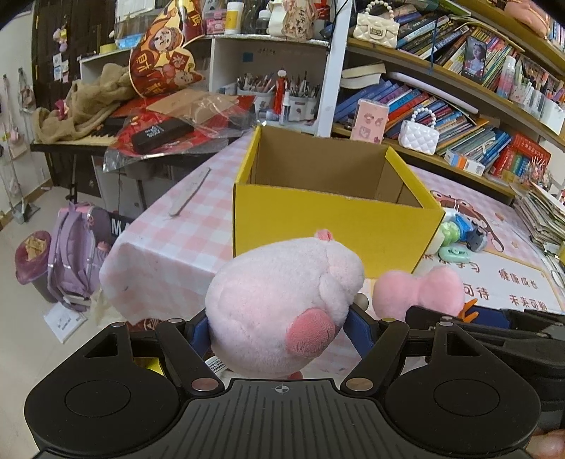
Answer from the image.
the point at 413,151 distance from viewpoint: 71.0 cm
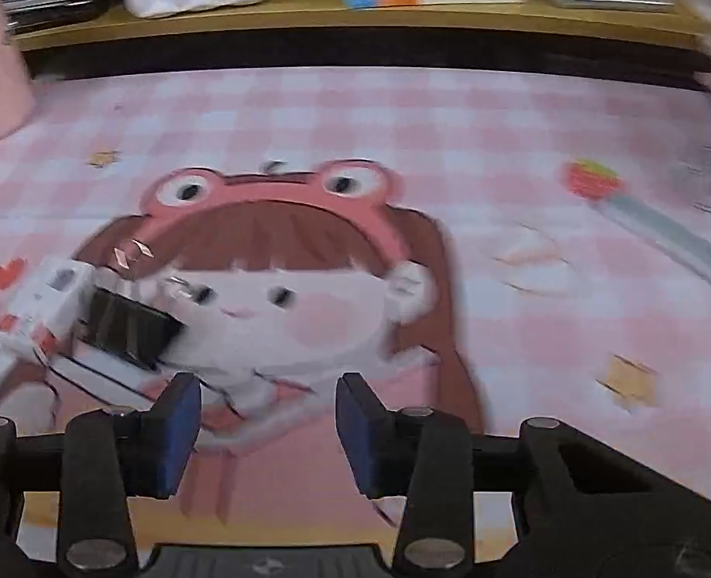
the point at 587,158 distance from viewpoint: 33.4 cm
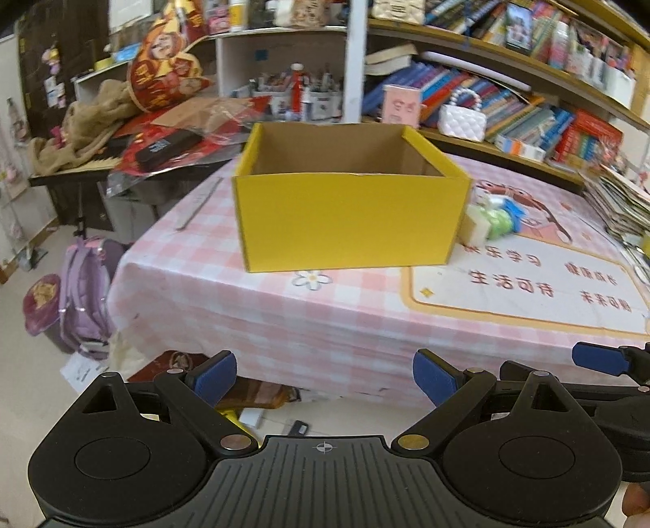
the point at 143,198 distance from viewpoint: 108.0 cm
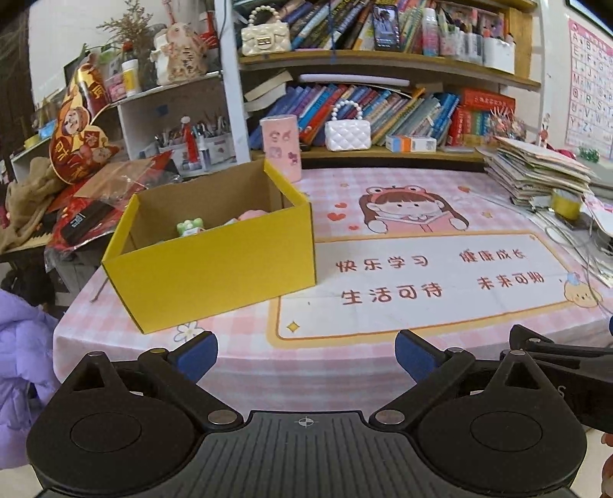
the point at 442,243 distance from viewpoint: 44.1 cm
